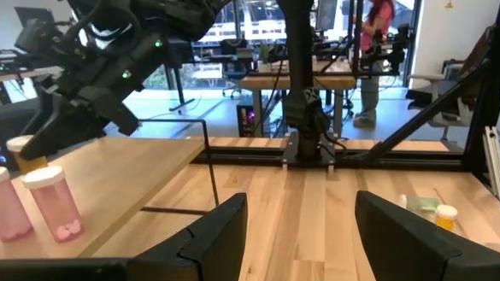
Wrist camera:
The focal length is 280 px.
State whether the fingertips appear to the right or left of the round white cap at (446, 210) in the image. -> Left.
Is the pink bottle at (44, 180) at a smaller or larger distance from the camera than the round white cap at (446, 210)? Say closer or farther. -> Closer.
The camera is staying still. Which way should the pink bottle move so it's centred from side to side in the photo? -> Right.
